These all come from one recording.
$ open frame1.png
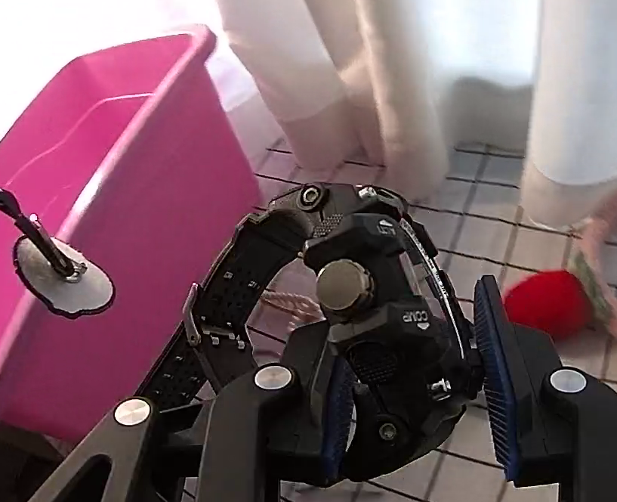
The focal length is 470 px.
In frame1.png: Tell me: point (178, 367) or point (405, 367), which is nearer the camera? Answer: Point (405, 367).
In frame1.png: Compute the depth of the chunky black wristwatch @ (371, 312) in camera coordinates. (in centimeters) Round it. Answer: Approx. 9cm.
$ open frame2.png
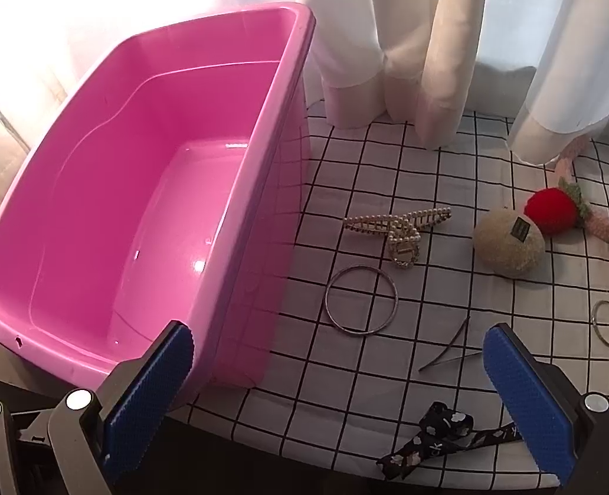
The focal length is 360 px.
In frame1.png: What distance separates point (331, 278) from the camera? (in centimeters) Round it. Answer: Approx. 9cm.
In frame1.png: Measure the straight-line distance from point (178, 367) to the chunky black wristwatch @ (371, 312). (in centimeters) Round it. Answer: Approx. 7cm.
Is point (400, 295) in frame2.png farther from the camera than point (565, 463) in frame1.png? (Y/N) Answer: Y.
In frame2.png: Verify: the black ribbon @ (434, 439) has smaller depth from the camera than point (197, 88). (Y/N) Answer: Y.
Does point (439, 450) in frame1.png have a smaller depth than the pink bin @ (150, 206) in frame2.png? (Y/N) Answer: Y.
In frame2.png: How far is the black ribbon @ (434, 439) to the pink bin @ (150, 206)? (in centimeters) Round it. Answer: Approx. 41cm.
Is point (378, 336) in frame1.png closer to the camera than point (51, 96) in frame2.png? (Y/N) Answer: Y.
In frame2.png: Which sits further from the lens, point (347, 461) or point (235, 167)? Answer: Point (235, 167).
